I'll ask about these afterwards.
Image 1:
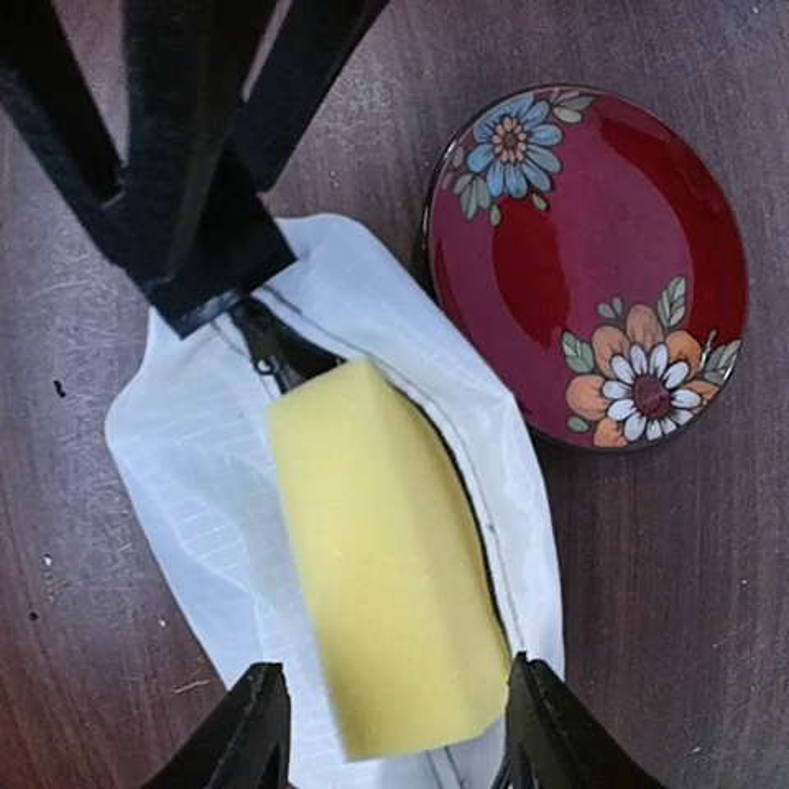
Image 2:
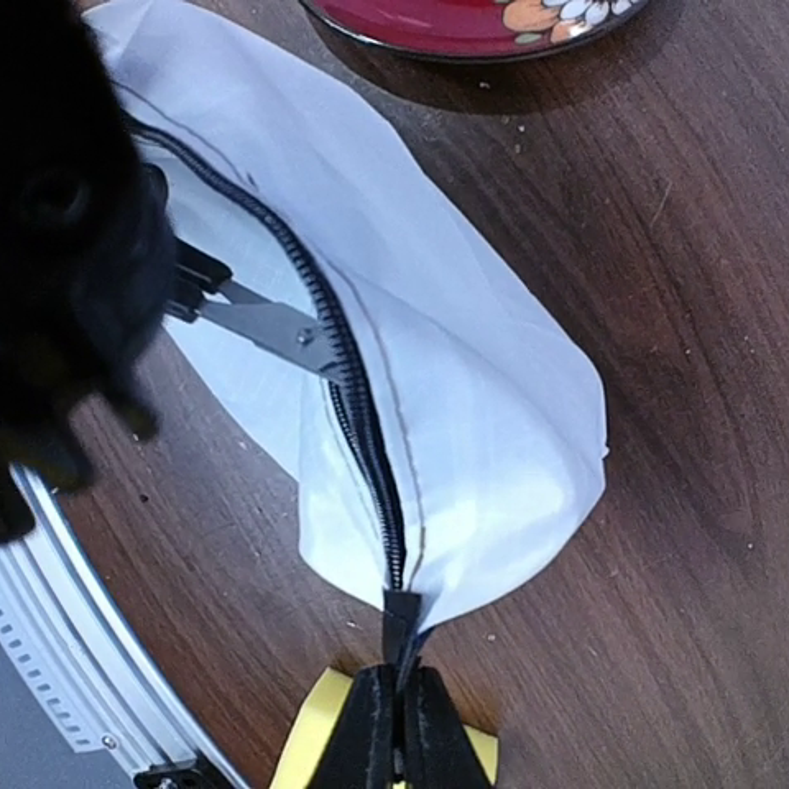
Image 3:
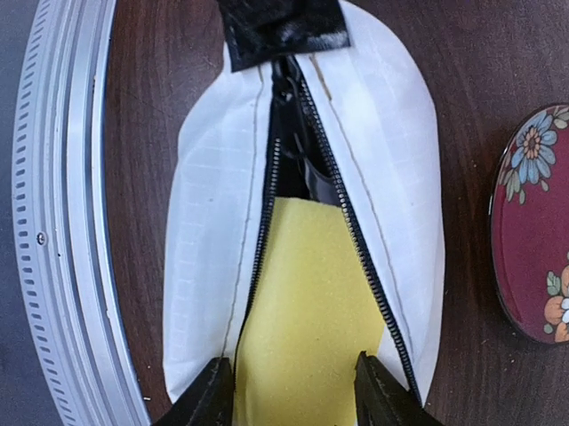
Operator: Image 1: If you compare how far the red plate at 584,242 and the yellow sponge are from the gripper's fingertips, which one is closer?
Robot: The yellow sponge
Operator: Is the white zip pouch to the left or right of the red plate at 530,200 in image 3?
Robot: Left
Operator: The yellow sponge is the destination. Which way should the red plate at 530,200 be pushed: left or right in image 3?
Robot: Left
